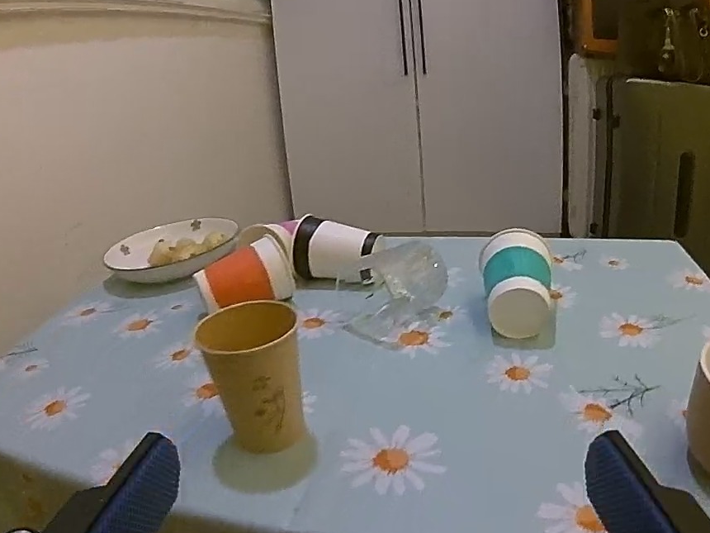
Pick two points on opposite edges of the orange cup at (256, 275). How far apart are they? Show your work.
Actual span ≈ 9.8 cm
Edge pixels: (203, 298), (290, 261)
Span in the image = sqrt((290 - 203)^2 + (298 - 261)^2) = 95 px
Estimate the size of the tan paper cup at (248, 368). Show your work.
Actual span ≈ 10.4 cm
Edge pixels: (243, 303), (256, 452)
Span in the image = sqrt((256 - 243)^2 + (452 - 303)^2) = 150 px
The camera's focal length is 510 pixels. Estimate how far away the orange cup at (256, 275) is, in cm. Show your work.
Distance from the camera = focal length * actual span / span in the image = 510 * 9.8 / 95 = 52.6 cm
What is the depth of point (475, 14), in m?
1.51
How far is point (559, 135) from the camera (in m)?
1.63
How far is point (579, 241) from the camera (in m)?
0.65
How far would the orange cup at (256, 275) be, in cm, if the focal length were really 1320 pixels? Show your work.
Distance from the camera = focal length * actual span / span in the image = 1320 * 9.8 / 95 = 136.2 cm
